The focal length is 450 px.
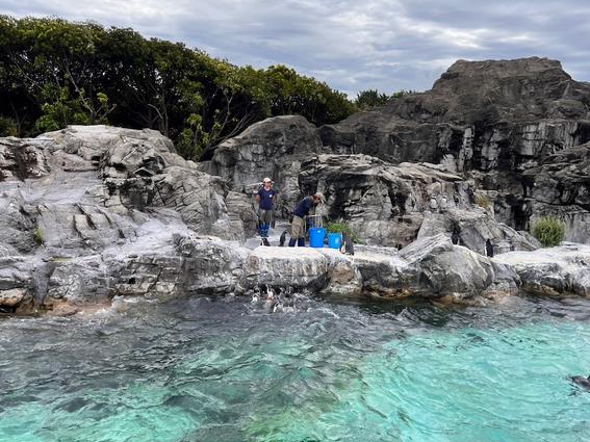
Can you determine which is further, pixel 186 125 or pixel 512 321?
pixel 186 125

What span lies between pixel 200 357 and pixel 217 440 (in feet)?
8.71

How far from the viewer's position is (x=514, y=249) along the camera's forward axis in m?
17.8

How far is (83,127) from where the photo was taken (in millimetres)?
18215

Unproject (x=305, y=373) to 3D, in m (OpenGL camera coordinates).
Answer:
(0.19, -2.71, -8.13)

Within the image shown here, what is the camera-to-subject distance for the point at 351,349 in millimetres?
9289

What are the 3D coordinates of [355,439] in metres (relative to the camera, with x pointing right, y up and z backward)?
(0.84, -3.02, -6.35)

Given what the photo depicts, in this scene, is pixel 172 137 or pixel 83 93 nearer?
pixel 83 93

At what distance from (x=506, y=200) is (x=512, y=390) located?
1788cm

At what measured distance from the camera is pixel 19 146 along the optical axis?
15.0 metres

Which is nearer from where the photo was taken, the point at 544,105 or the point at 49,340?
the point at 49,340

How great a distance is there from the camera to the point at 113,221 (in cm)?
1323

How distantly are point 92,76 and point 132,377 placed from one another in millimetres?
26582

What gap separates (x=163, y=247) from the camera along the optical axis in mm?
12340

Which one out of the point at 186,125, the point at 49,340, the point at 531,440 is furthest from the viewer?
the point at 186,125

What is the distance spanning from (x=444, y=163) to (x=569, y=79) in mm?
12629

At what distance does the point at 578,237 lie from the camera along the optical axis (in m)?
22.4

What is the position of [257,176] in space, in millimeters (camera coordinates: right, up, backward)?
(-2273, 2728, -27653)

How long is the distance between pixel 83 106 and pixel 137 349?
78.2ft

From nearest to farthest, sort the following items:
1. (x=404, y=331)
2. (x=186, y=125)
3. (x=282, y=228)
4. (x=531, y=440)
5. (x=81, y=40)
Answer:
(x=531, y=440)
(x=404, y=331)
(x=282, y=228)
(x=81, y=40)
(x=186, y=125)

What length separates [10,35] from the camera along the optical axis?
26.4m

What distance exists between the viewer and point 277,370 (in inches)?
324

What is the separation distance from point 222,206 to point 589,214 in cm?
1836
